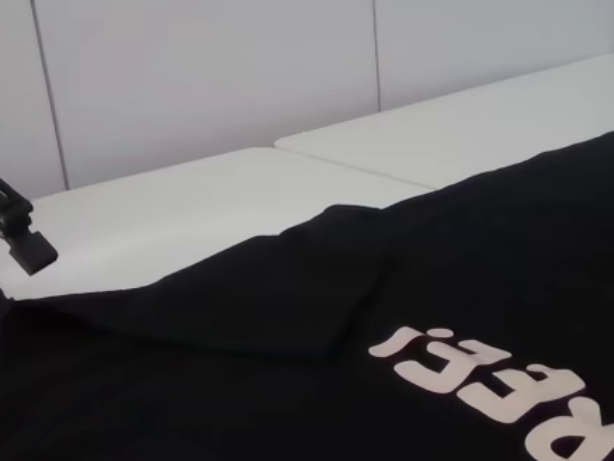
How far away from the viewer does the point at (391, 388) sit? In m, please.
around 0.409 m
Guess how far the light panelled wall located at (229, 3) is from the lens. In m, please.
around 0.913 m
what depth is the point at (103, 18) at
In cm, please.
around 84.8 cm
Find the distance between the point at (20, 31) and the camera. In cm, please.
around 81.0 cm
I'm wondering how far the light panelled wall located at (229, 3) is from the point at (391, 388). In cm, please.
around 61.0 cm
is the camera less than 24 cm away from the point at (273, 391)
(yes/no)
no
